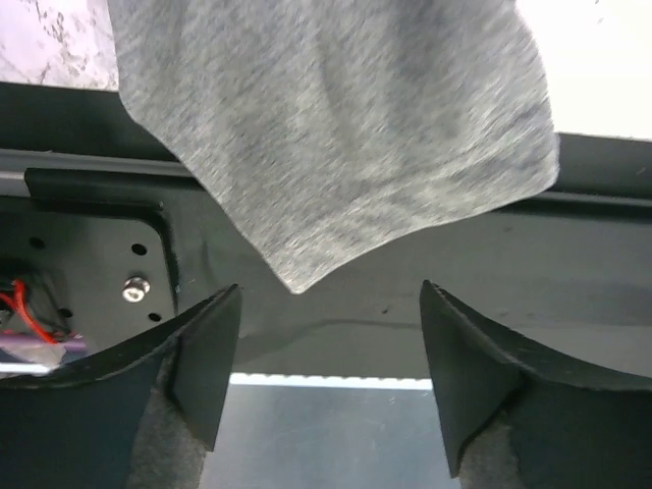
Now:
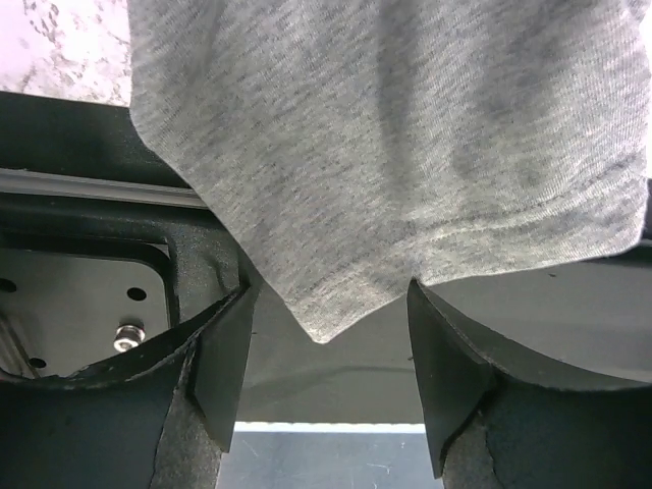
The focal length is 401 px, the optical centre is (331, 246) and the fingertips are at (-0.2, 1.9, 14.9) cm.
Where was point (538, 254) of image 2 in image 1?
[472, 200]
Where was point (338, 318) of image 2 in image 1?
[311, 269]
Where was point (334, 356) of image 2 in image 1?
[316, 308]
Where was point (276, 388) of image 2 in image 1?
[268, 339]
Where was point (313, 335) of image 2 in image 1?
[290, 285]
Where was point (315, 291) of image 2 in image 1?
[287, 244]
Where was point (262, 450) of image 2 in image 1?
[262, 403]
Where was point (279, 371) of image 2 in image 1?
[268, 324]
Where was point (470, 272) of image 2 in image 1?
[421, 224]
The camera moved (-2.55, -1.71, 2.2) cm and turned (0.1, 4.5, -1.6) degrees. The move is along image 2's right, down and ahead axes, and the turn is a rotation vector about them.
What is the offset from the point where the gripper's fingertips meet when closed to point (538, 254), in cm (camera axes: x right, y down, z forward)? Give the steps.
In image 1: (472, 200)
Lens distortion: small
With the camera's turn undone = (472, 200) rotated by (-0.1, -4.5, 1.6) degrees = (439, 205)
Shift in x = 439 - 538 = -99 px
Pixels from centre = 439 - 331 = 108 px
Depth = (focal length × move right - pixels from centre × move ahead) / shift = (401 × (-2.55) - 108 × 2.2) / (-99) = (-1022.55 - 237.6) / (-99) = -1260.15 / (-99) = 12.7 cm
Right of the camera = (x - centre x) × depth / focal length = (538 - 331) × 12.7 / 401 = 6.6 cm
Down from the camera = (y - centre y) × depth / focal length = (254 - 246) × 12.7 / 401 = 0.3 cm
Offset = (right, down, depth) - fingertips = (6.6, 0.3, 12.7) - (-0.2, 1.9, 14.9) = (6.8, -1.6, -2.2) cm
Between the fingers? no
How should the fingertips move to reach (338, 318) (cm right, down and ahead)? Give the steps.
In image 1: (311, 269)
Lens distortion: small
With the camera's turn undone = (311, 269) rotated by (-0.1, -4.5, 1.6) degrees = (279, 269)
Shift in x = 279 - 338 = -59 px
Pixels from centre = 279 - 331 = -52 px
Depth = (focal length × move right - pixels from centre × move ahead) / shift = (401 × (-2.55) - (-52) × 2.2) / (-59) = (-1022.55 - (-114.4)) / (-59) = -908.15 / (-59) = 15.4 cm
Right of the camera = (x - centre x) × depth / focal length = (338 - 331) × 15.4 / 401 = 0.3 cm
Down from the camera = (y - centre y) × depth / focal length = (318 - 246) × 15.4 / 401 = 2.8 cm
Offset = (right, down, depth) - fingertips = (0.3, 2.8, 15.4) - (-0.2, 1.9, 14.9) = (0.5, 0.9, 0.5) cm
Between the fingers? yes
